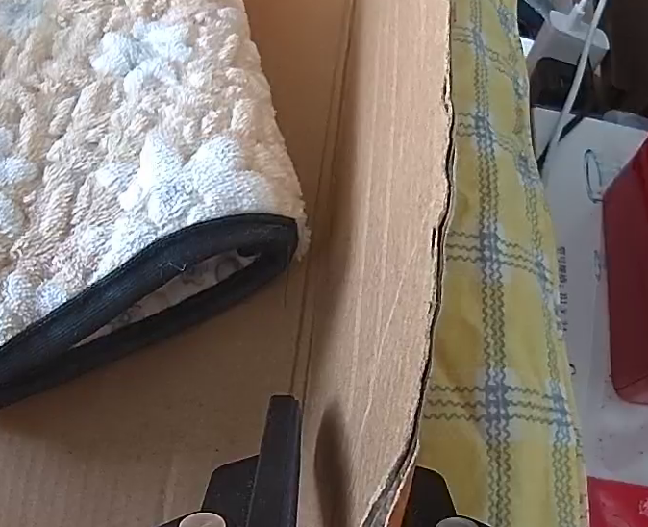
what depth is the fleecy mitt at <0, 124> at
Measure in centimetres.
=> 13.5 cm
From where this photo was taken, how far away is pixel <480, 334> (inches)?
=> 6.6 in
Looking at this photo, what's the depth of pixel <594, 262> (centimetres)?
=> 27.4 cm
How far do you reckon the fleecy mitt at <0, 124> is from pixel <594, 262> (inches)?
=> 10.3 in
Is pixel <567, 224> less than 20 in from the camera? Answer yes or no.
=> yes
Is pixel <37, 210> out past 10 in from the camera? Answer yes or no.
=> no
